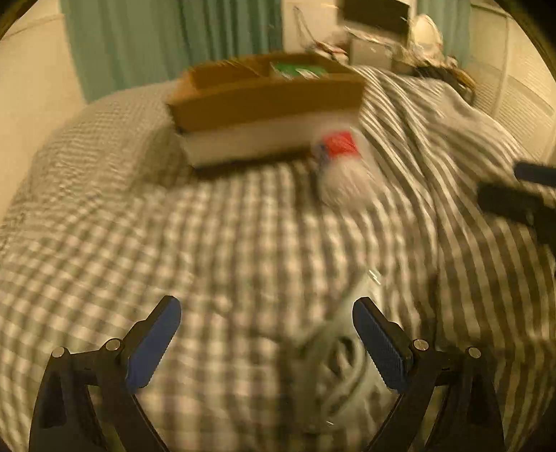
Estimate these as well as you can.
Prompt: The spot at pixel (157, 151) is how far from the grey-and-white checked bedspread at pixel (210, 242)?
Response: 0.206 m.

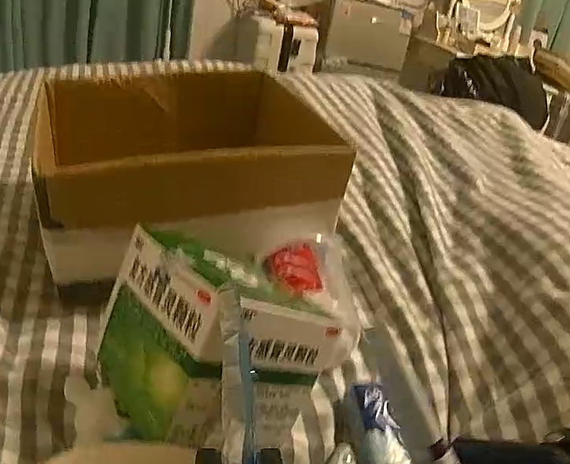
Prompt: The spot at pixel (505, 103) is how far from the spot at pixel (274, 92)?
Response: 1.260 m.

